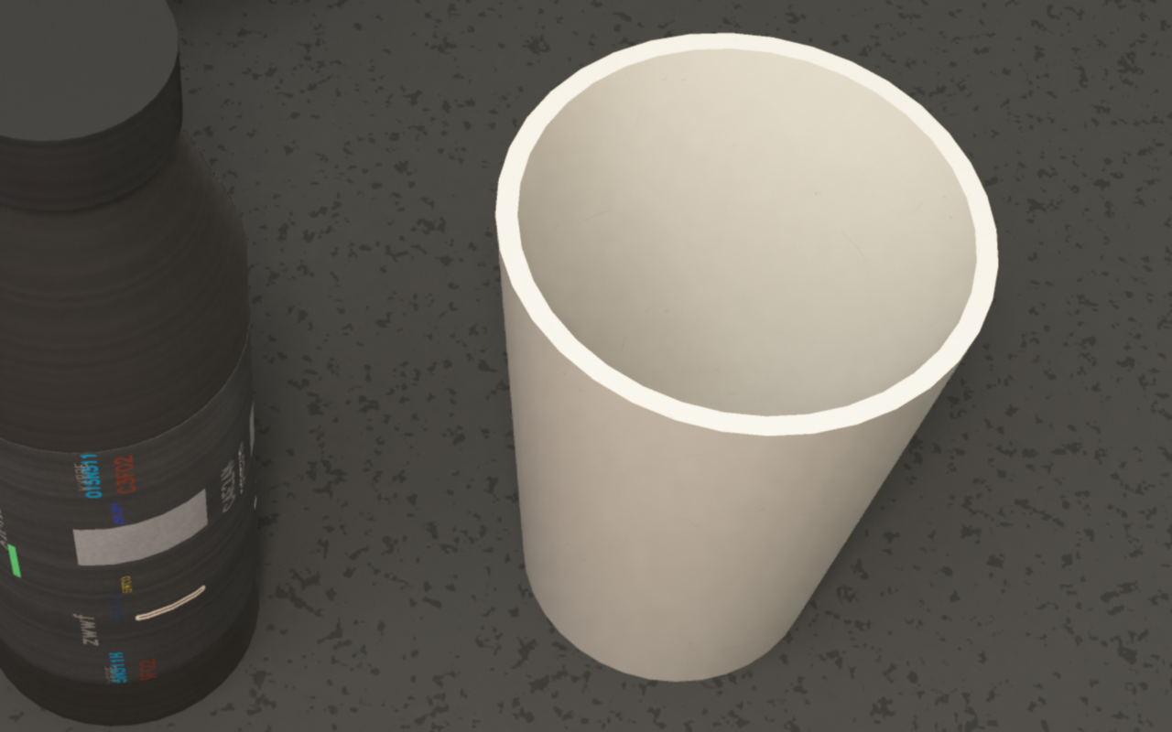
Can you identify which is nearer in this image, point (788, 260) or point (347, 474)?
point (788, 260)

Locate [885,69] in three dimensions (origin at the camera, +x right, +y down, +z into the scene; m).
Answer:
(0.060, -0.059, 0.481)

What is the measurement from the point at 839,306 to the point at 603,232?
40mm

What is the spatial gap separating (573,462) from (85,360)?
0.248 feet

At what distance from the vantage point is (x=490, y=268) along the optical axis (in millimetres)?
444

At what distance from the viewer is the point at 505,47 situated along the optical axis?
0.475 metres

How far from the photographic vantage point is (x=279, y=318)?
43.3 cm

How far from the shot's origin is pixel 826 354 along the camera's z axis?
1.283 feet

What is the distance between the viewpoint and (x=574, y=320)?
0.387m

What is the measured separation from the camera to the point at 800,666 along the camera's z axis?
403mm

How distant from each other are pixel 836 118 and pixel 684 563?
7.0cm

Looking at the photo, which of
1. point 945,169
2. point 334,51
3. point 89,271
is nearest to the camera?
point 89,271

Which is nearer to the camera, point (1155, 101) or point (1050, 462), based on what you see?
point (1050, 462)

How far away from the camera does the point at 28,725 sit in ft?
1.261

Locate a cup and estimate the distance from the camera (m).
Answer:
(730, 298), 0.396 m

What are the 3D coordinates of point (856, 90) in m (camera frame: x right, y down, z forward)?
(0.040, -0.041, 0.356)

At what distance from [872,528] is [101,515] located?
0.146 metres

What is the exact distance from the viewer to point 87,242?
0.965 feet
